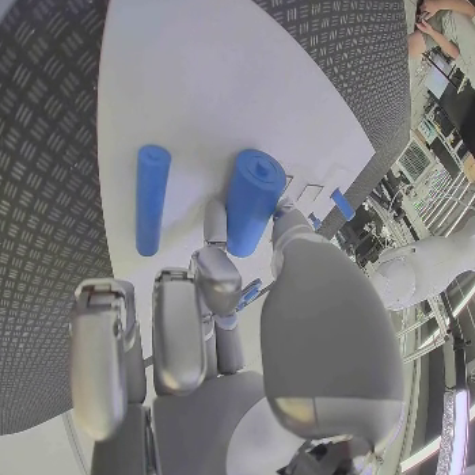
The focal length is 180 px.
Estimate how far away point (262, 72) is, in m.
0.075
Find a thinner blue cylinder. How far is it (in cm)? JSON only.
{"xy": [151, 200], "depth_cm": 7.6}
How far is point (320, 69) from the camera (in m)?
0.091
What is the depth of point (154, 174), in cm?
6.8
